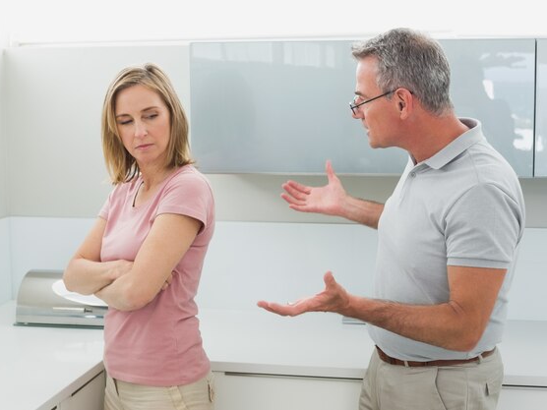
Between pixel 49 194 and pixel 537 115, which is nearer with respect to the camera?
pixel 537 115

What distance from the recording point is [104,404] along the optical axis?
6.84 ft

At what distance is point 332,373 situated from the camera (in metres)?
2.21

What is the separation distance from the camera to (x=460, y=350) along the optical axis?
1672 mm

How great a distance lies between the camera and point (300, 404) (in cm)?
225

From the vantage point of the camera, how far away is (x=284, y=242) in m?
2.86

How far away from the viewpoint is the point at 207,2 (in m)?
2.87

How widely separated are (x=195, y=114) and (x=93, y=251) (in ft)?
2.02

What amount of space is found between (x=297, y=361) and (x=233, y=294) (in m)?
0.69

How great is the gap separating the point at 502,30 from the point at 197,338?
1613mm

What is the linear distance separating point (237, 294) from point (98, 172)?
73 centimetres

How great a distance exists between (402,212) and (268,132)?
73 cm

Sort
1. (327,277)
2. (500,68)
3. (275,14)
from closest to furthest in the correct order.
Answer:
(327,277) < (500,68) < (275,14)

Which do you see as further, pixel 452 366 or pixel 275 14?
pixel 275 14

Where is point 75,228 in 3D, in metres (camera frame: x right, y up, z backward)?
(-0.79, -0.09, -3.00)

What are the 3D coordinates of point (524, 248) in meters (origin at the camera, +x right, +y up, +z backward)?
(0.93, -0.16, -2.75)

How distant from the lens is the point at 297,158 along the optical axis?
7.94ft

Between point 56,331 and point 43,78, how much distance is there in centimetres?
106

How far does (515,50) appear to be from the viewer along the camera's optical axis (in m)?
2.30

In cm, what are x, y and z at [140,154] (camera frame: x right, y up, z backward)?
(-34, 13, -193)

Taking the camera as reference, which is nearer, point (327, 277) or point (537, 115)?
point (327, 277)

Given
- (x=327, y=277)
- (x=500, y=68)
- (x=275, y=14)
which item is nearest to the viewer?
(x=327, y=277)

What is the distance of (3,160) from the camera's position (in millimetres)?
3007
